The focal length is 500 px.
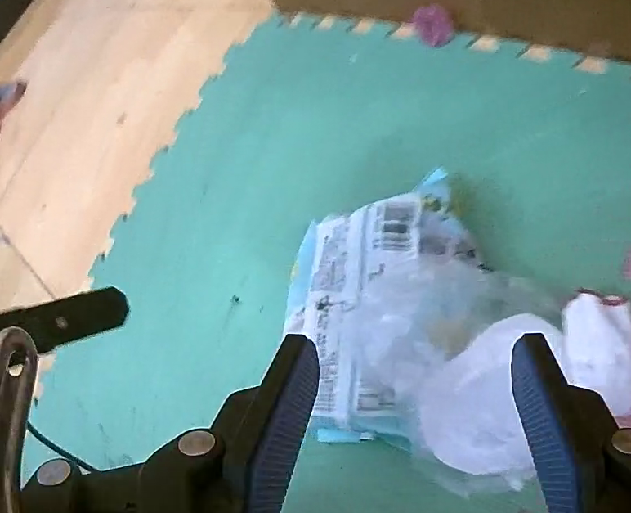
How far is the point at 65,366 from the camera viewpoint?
564mm

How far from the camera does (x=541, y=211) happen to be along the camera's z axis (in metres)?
0.375

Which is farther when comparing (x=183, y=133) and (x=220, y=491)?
(x=183, y=133)

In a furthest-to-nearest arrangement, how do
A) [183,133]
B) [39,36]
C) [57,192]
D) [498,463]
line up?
1. [39,36]
2. [57,192]
3. [183,133]
4. [498,463]

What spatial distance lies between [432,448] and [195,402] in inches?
9.26

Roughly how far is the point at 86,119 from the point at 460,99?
64.9 cm

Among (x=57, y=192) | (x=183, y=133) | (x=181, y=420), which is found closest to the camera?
(x=181, y=420)

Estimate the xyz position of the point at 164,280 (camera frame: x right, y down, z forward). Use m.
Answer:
(-0.165, 0.027, 0.535)

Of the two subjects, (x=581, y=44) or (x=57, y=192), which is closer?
(x=581, y=44)

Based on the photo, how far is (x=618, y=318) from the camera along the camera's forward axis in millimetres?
290

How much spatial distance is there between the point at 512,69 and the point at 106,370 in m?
0.534

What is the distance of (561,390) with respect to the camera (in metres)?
0.088

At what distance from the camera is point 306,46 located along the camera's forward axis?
59.1cm

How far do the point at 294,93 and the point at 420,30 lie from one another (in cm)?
16.1

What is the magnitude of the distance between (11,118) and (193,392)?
948 millimetres

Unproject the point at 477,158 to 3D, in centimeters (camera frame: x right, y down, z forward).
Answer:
(14.1, -8.6, 42.1)

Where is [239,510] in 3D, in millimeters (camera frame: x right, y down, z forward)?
(-13, 40, 72)

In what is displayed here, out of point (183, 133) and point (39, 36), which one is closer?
point (183, 133)

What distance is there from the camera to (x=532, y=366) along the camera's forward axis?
9.7 centimetres

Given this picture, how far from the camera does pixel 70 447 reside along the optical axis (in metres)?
0.513

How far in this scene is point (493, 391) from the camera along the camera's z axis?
0.306 meters

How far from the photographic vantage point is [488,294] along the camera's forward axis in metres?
0.341

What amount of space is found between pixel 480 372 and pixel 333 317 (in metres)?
0.109
